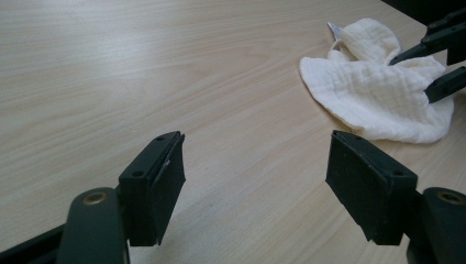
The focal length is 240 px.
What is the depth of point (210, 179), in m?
0.155
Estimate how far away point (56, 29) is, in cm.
20.9
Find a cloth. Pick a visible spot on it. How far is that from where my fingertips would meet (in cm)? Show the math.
Where the fingertips would meet: at (253, 148), depth ≈ 11.4 cm
Cloth: at (375, 92), depth ≈ 23.7 cm
Ahead = object depth - fingertip depth = 23.7 - 11.4 = 12.3 cm
Right of the fingertips ≈ 13.3 cm
Down from the fingertips ≈ -4.7 cm
Distance = √(ahead² + right² + down²) = √(12.3² + 13.3² + (-4.7)²) = 18.7 cm
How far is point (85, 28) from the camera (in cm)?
21.9
